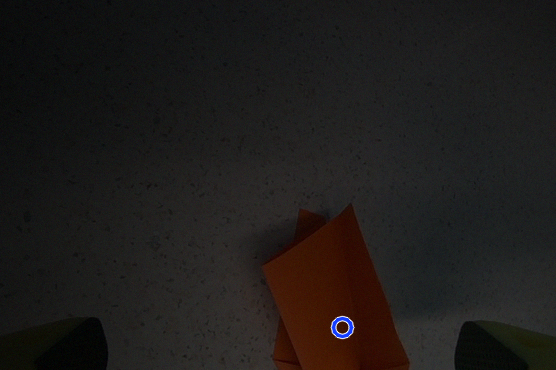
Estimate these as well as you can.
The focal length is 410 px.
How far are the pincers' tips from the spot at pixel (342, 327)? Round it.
The fingertips are 19 centimetres from the spot at pixel (342, 327).
